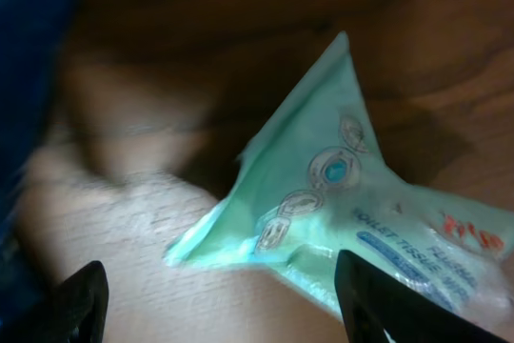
**Question:** Does the green pack near column 318, row 201 lie left or right of the jaws?
**Answer:** right

**Question:** Project the fingertip-to-green pack near column 318, row 201 vector onto the approach axis: how long is it?
**Answer:** 0.035 meters

